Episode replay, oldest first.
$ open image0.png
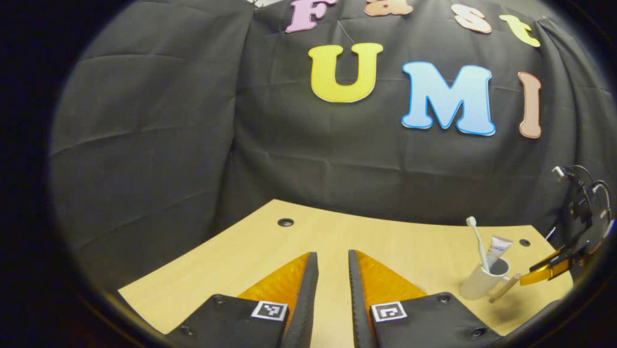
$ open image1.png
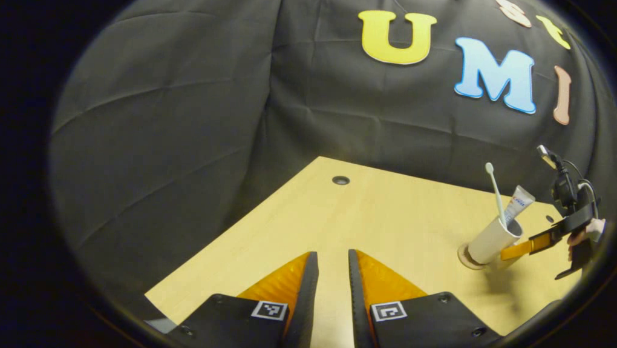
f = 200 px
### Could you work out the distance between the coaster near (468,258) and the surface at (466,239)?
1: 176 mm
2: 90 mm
2

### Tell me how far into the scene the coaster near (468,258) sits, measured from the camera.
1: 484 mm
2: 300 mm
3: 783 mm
2

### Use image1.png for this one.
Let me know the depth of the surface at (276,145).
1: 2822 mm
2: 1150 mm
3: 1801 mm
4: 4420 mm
2

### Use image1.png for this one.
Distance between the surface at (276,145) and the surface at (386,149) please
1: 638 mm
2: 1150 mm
1

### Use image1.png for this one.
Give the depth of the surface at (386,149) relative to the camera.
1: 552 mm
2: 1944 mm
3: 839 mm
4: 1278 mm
3

